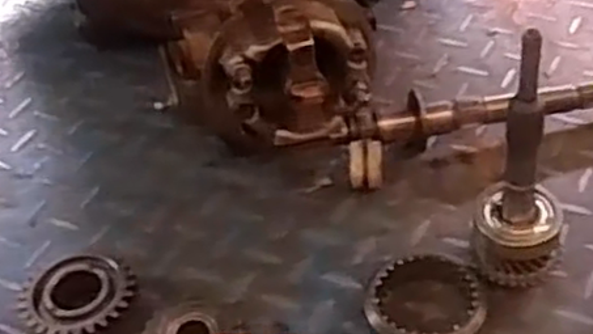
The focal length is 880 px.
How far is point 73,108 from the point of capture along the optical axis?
704 mm

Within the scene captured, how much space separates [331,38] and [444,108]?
10.5 centimetres

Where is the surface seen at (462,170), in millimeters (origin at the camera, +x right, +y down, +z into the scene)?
(114, 3, 601)

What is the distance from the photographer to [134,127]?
2.185 feet

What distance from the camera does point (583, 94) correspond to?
0.617m

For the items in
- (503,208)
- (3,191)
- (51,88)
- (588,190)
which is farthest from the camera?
(51,88)

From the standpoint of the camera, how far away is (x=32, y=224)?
618 millimetres

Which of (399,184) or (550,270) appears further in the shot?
(399,184)

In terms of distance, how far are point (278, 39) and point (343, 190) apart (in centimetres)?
12.2

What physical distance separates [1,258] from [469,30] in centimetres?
39.5

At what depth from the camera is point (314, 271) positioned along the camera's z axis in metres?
0.560

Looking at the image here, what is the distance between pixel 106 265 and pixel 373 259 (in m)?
0.165

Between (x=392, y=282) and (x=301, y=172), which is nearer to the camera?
(x=392, y=282)

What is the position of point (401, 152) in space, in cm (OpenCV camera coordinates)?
(7.3, -1.0, 61.4)

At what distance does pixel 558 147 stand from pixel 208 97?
248mm

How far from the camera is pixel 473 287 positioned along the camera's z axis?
1.679 feet

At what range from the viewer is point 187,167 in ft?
2.079

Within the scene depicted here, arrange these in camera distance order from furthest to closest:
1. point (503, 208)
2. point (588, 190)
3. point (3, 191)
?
point (3, 191)
point (588, 190)
point (503, 208)

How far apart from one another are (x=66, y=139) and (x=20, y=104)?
2.74 inches

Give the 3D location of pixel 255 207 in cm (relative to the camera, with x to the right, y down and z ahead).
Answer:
(-2.7, 2.8, 60.1)

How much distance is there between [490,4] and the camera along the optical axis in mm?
733

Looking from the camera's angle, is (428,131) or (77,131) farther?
(77,131)

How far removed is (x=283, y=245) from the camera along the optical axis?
22.68 inches
